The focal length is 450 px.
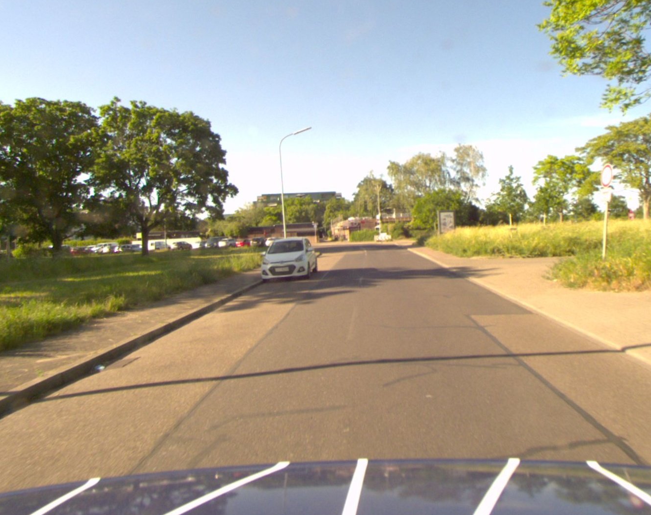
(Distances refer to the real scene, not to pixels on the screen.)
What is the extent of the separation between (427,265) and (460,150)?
50977 millimetres

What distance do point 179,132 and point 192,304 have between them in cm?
3034

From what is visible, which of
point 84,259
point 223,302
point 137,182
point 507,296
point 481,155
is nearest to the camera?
point 507,296

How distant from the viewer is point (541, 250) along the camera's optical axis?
789 inches

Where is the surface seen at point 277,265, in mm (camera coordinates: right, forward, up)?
(-1524, 15412, -240)

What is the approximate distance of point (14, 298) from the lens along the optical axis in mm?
13347

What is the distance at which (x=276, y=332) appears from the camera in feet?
26.7

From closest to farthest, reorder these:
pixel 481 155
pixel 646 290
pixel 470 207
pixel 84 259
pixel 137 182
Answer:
pixel 646 290 → pixel 84 259 → pixel 137 182 → pixel 481 155 → pixel 470 207

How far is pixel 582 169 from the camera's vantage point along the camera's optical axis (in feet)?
177

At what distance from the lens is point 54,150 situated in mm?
41434

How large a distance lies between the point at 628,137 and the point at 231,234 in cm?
6137

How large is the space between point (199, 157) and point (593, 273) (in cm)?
3493

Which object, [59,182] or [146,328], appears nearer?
[146,328]

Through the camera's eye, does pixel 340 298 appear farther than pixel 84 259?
No

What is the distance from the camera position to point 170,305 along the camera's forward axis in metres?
11.9

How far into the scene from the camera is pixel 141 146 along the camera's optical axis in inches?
1508

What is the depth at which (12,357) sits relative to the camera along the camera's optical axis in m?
7.23

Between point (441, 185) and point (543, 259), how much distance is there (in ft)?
146

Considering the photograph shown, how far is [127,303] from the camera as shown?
1160cm

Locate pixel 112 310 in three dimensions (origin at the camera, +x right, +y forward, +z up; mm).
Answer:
(-4625, 10398, -1139)

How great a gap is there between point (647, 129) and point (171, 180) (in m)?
43.8

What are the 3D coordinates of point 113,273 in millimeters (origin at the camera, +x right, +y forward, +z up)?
(-9624, 21599, -696)

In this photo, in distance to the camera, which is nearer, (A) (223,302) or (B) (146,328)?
(B) (146,328)
